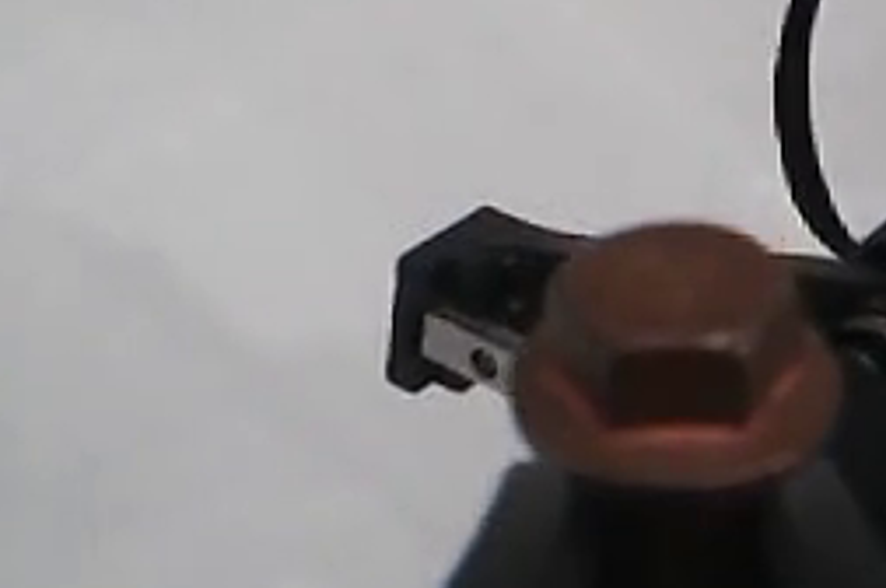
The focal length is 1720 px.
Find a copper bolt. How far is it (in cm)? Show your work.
Position in the image: (677, 369)
Endpoints: (520, 358), (831, 358)
Apparent size = 831 − 520 = 311 px
Physical size ≈ 1.9 cm
Distance from the camera = focal length × physical size ÷ apparent size = 1720 × 1.9 ÷ 311 = 10.5 cm
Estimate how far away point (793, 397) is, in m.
0.102
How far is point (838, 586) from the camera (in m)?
0.095
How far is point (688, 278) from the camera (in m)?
0.104
